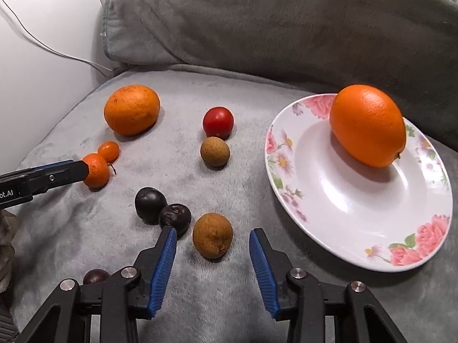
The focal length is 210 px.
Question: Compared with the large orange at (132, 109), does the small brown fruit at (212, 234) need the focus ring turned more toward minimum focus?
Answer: Yes.

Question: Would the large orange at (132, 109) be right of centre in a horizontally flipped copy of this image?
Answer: Yes.

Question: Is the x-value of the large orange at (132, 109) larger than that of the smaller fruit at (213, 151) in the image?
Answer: No.

